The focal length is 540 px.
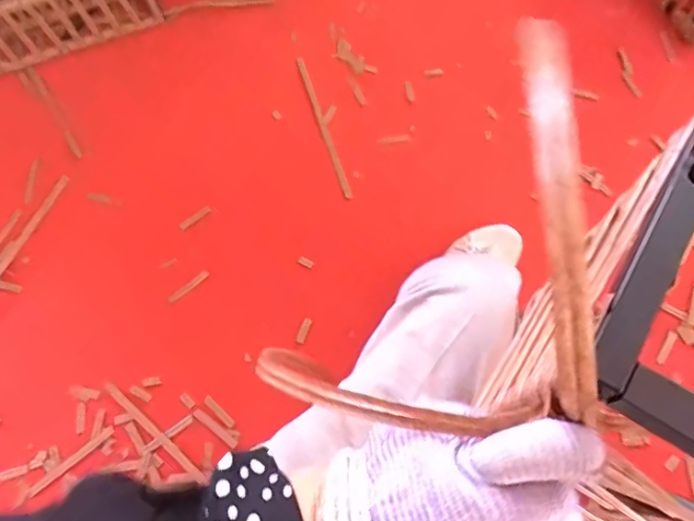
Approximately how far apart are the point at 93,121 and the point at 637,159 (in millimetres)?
987

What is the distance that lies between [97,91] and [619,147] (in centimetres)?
94.8

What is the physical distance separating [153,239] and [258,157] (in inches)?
8.80

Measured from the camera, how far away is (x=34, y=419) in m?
0.800

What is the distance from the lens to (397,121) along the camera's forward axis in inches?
37.56

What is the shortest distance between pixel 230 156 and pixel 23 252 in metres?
0.370

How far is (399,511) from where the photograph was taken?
216 millimetres

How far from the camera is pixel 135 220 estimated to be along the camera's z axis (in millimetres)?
896

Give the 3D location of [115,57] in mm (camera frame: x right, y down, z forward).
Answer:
(-436, -383, 1011)

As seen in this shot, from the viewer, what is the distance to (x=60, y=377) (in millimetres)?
823

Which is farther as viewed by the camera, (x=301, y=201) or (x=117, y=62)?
(x=117, y=62)

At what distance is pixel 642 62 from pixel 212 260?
2.728 ft

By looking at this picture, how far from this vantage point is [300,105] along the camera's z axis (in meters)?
0.982

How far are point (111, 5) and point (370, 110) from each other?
539mm

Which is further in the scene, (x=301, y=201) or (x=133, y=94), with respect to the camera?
(x=133, y=94)

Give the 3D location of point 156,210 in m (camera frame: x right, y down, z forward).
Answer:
(-0.326, -0.086, 0.915)

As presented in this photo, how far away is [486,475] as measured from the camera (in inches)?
7.97

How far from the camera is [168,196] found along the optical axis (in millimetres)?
928

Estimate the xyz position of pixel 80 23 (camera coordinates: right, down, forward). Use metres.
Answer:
(-0.507, -0.451, 1.020)

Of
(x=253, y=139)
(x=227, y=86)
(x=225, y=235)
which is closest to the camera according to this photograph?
(x=225, y=235)

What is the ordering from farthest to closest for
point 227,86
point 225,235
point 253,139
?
point 227,86
point 253,139
point 225,235

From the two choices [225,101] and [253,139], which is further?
[225,101]

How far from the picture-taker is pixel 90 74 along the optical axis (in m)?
0.989
